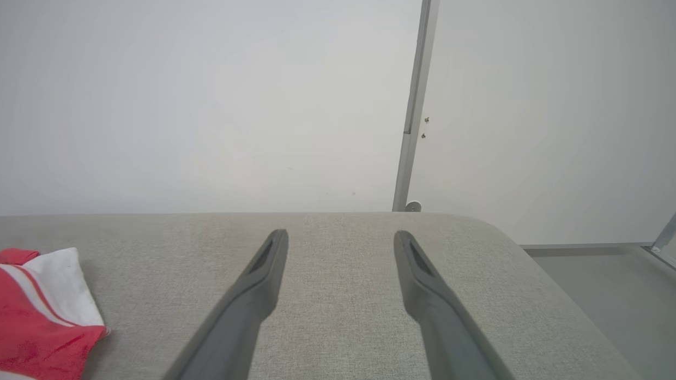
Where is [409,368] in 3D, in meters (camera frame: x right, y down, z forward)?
(0.062, 0.155, 0.231)

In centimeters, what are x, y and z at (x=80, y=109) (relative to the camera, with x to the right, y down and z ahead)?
(-50.1, -15.7, 50.6)

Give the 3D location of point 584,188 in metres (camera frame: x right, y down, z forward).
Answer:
(0.718, -0.005, 0.770)

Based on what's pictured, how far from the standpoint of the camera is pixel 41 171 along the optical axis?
551mm

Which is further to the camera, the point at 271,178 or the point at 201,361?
the point at 271,178

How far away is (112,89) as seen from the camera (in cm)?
49.7

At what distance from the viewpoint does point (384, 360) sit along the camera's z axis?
0.236 metres

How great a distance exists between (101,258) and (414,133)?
1.971ft

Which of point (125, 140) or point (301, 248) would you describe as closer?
point (301, 248)

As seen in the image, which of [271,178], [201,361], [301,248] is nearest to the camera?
[201,361]

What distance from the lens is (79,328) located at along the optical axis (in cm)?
21.8

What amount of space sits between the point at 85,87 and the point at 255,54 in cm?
32.9

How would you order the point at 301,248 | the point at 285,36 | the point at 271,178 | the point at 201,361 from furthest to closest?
the point at 271,178 > the point at 285,36 > the point at 301,248 > the point at 201,361

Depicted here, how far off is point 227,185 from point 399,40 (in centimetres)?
46.3

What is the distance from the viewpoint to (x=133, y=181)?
58.0cm

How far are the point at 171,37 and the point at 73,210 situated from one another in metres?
0.459

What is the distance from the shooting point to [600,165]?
739 mm

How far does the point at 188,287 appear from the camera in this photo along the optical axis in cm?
29.5

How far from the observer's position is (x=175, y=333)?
9.78 inches

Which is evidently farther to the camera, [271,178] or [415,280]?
[271,178]

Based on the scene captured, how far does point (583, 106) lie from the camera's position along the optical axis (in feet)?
2.155

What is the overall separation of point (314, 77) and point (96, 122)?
0.443 meters

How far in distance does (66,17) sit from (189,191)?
1.218 ft
